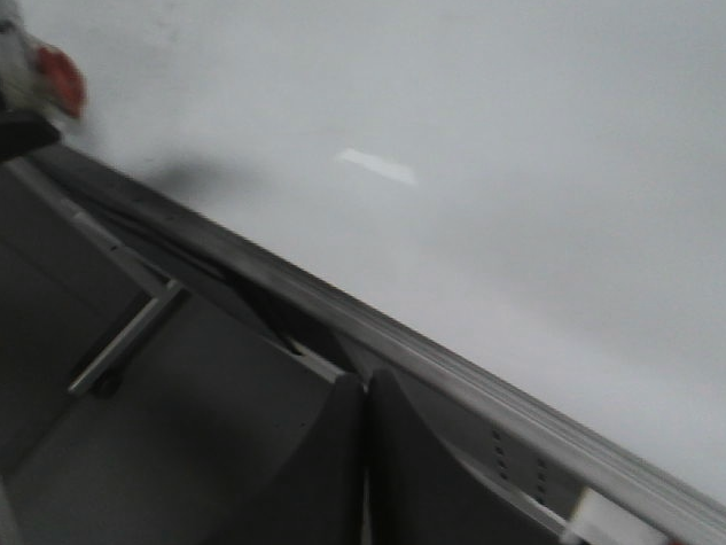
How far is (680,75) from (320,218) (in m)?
0.16

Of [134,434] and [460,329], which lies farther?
[134,434]

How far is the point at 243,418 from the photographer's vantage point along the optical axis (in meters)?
1.19

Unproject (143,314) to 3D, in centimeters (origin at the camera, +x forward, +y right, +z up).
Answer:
(136.2, -52.6, -10.2)

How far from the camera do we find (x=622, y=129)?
0.640 feet

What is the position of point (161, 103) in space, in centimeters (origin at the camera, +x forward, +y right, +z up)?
(33.3, -11.9, 10.0)

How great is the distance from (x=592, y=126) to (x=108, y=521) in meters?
1.24

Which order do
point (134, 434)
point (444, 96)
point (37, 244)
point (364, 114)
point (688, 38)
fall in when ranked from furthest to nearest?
point (134, 434)
point (37, 244)
point (364, 114)
point (444, 96)
point (688, 38)

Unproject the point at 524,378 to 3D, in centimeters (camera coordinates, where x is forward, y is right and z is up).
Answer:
(22.7, 6.5, -4.2)

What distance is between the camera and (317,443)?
0.277ft

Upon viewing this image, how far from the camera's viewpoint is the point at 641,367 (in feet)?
0.66

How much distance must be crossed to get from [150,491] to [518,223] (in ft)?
3.78

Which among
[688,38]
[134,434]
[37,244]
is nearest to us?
[688,38]

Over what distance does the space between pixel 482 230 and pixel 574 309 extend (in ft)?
0.15

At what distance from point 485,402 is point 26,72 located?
0.24 m

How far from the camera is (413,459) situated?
79 mm

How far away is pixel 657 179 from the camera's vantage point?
19.1cm

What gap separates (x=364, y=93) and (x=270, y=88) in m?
0.06

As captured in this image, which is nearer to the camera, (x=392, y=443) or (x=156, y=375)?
(x=392, y=443)

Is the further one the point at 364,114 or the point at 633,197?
the point at 364,114

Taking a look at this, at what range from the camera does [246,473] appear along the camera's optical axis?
1.12 meters

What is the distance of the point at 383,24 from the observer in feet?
0.79

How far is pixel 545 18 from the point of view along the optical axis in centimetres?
20.3
